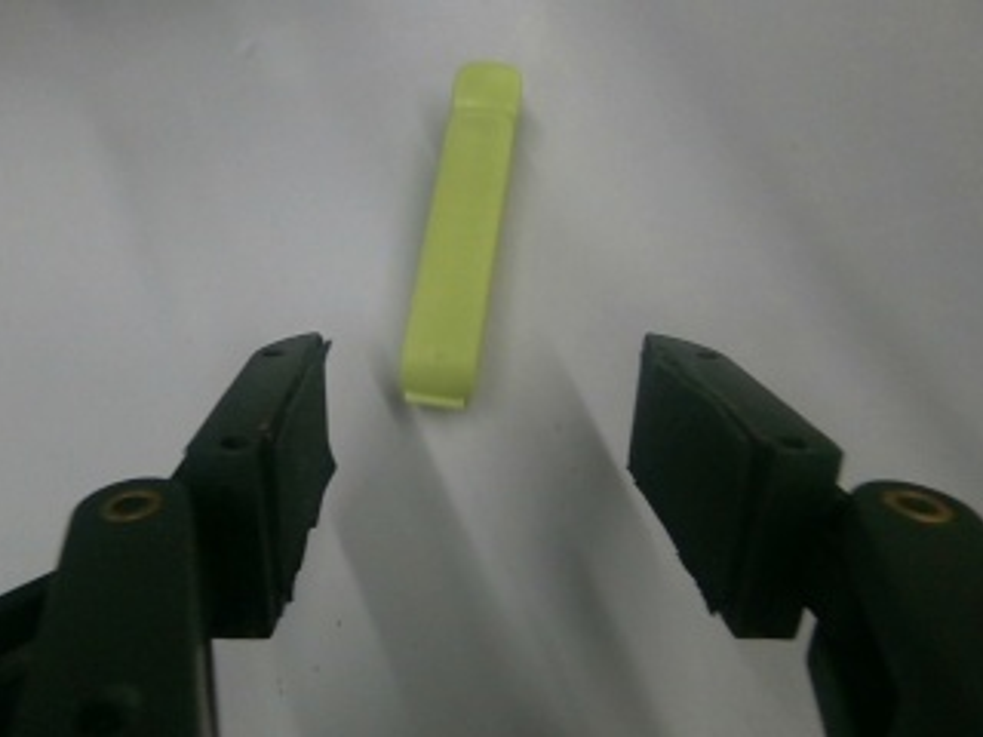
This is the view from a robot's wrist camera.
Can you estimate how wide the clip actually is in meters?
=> 0.014
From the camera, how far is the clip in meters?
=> 0.118
